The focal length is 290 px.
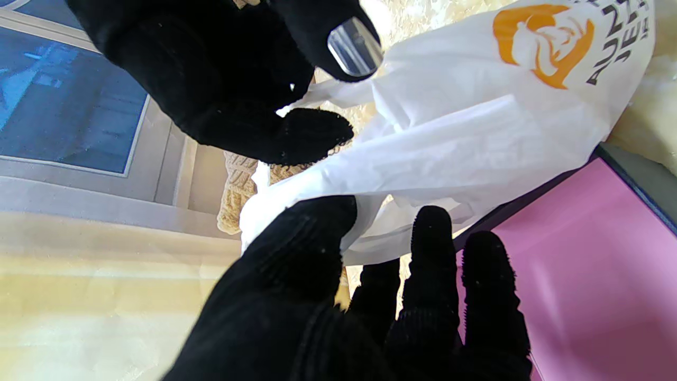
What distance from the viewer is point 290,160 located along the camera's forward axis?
11.5 cm

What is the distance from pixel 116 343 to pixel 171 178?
0.20 m

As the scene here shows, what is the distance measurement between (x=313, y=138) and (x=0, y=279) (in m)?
0.35

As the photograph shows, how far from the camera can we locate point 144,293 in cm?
31.5

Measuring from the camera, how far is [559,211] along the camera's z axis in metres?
0.18

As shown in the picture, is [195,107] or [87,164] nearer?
[195,107]

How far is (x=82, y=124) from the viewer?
0.37 meters

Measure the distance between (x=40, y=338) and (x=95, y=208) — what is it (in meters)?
0.13

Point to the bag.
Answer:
(475, 132)

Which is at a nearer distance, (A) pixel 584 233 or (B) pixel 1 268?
(A) pixel 584 233

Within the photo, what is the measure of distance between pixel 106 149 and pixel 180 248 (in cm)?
16.1

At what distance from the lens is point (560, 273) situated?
19.4 cm

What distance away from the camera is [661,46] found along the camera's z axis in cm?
16.0

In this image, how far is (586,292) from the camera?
18.0 centimetres

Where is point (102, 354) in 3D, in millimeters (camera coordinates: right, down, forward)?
(-230, 157, 281)

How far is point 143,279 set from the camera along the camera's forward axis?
320 mm

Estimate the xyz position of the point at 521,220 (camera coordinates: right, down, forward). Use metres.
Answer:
(0.121, 0.017, 0.187)

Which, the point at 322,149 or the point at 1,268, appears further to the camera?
the point at 1,268
